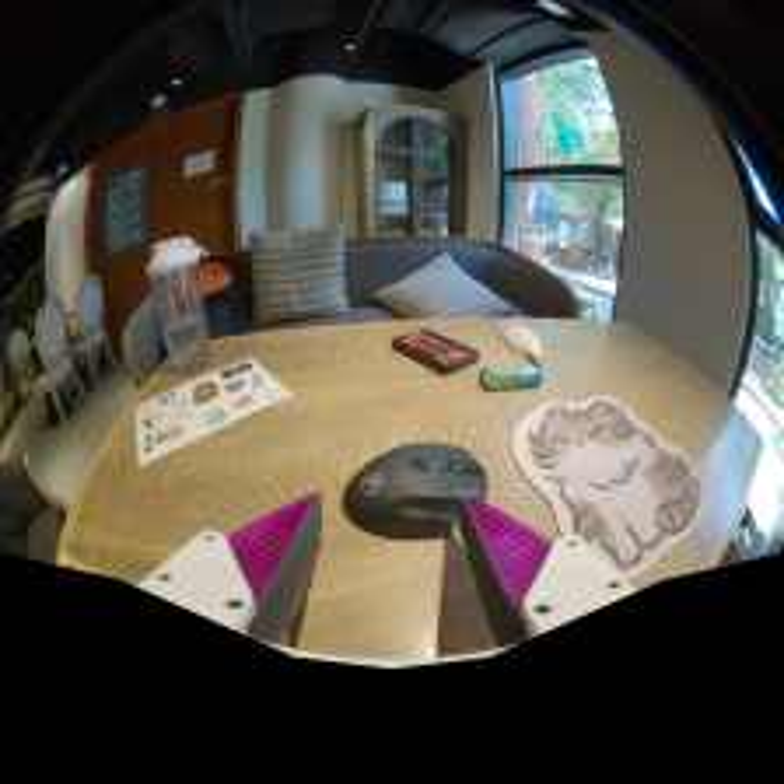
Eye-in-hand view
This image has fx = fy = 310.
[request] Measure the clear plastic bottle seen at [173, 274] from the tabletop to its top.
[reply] 21.3 cm
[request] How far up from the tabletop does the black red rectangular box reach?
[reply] 1.8 cm
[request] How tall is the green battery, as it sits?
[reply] 2.2 cm
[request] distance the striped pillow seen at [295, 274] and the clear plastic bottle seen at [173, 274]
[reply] 95.2 cm
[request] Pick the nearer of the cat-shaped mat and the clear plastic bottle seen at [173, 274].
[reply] the cat-shaped mat
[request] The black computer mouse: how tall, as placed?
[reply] 3.9 cm
